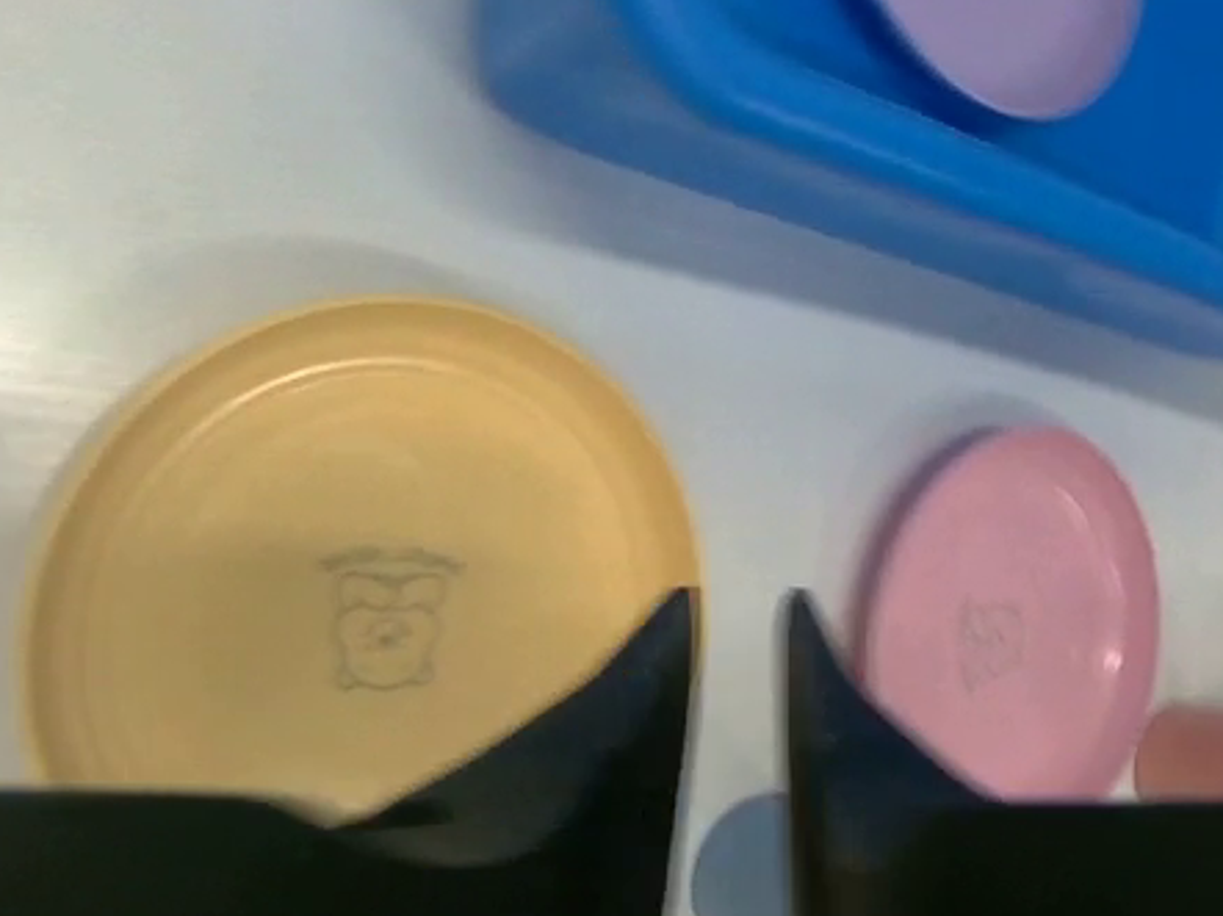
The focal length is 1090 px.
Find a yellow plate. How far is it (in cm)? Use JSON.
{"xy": [369, 532], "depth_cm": 32.6}
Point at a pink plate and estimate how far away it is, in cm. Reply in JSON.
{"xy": [1014, 588], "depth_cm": 51.4}
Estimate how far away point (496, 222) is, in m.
0.35
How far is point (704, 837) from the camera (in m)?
0.41
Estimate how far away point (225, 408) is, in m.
0.30
